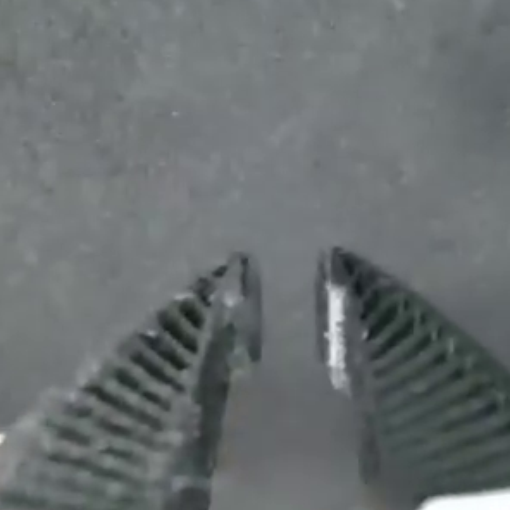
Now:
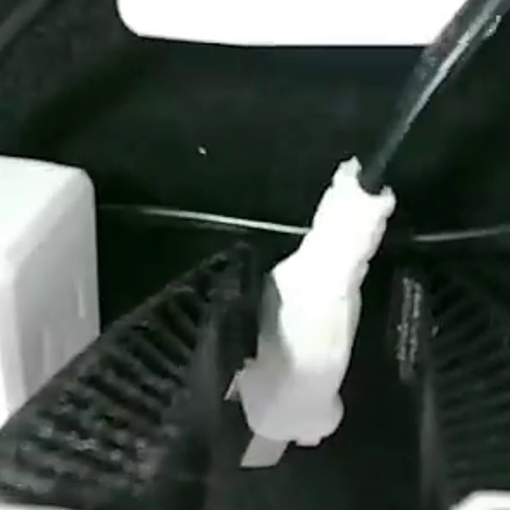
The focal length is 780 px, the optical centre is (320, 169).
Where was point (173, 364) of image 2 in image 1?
on the gripper
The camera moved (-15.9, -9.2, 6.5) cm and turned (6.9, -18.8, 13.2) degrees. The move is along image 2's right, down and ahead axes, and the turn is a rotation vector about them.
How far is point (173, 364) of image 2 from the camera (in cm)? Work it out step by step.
Match in image 1: it moves with the camera, so can't triangulate
Estimated depth ≈ 10.2 cm
